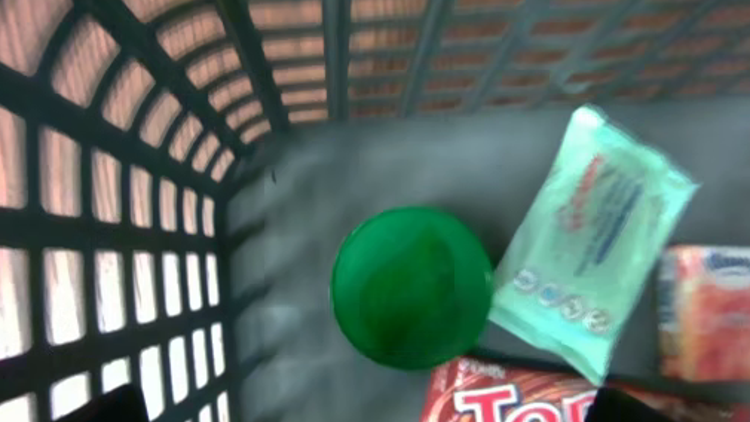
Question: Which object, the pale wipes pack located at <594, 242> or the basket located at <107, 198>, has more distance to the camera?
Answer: pale wipes pack

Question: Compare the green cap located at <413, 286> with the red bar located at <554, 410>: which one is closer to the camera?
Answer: green cap

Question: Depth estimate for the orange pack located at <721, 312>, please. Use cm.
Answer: 25.5

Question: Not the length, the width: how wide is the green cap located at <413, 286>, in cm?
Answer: 6.4

